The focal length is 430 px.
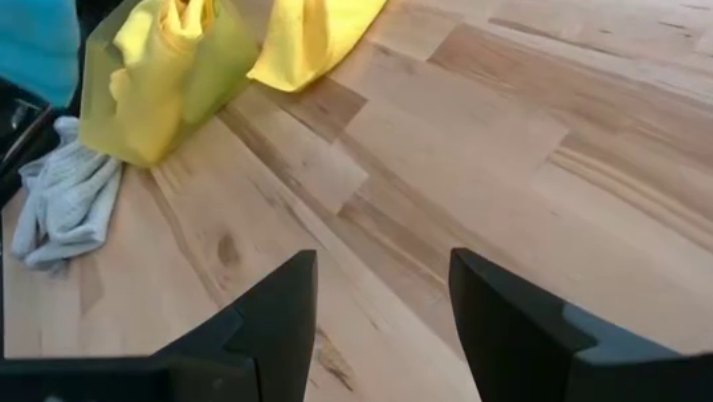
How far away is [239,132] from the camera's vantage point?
0.389 metres

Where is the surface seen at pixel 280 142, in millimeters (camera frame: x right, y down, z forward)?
(-63, -48, 351)

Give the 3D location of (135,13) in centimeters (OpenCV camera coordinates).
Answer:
(-20.5, -17.4, 38.7)

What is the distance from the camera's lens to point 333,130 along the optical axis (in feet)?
1.066

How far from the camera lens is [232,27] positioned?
38.3 cm

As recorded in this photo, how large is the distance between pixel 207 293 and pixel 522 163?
0.231 meters

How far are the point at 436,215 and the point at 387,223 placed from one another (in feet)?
0.101

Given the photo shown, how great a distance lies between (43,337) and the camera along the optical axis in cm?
39.7

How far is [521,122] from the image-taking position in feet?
0.810

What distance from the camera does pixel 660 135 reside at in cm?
20.6

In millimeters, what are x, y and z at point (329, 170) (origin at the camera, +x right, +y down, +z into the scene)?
(-20, -22, 307)

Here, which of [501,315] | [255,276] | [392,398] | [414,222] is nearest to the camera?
[501,315]

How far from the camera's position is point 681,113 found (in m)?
0.206

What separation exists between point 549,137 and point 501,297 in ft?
0.599

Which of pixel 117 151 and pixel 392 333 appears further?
pixel 117 151

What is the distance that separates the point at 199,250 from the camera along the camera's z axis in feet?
1.115

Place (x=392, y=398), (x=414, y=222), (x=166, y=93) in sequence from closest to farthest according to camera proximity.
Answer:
(x=392, y=398) → (x=414, y=222) → (x=166, y=93)

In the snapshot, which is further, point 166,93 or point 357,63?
point 166,93

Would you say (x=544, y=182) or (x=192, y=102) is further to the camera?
(x=192, y=102)

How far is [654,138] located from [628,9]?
8.9cm

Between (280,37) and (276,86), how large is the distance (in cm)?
4.2

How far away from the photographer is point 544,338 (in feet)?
0.214

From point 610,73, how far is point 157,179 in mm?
391
